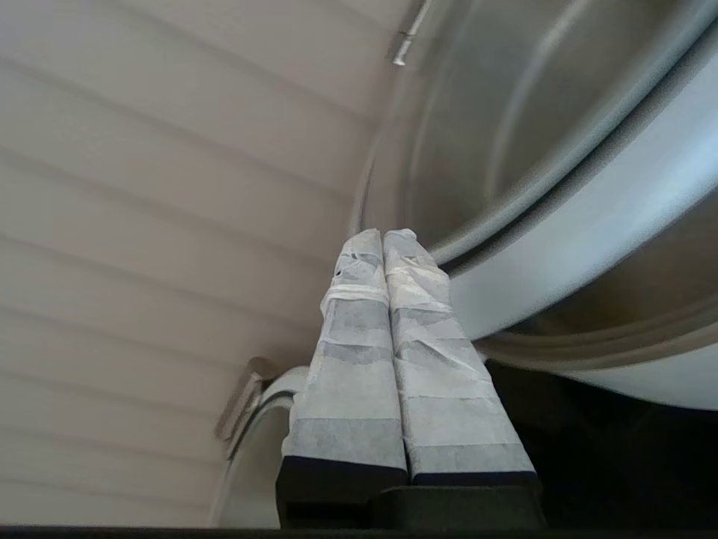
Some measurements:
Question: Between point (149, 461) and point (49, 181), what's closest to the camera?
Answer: Going with point (49, 181).

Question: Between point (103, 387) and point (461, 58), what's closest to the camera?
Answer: Going with point (461, 58).

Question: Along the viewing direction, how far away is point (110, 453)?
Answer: Estimated at 56.0 centimeters.

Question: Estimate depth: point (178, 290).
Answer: Depth: 49.3 centimeters.

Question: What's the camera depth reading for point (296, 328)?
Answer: Looks like 54.7 centimeters.

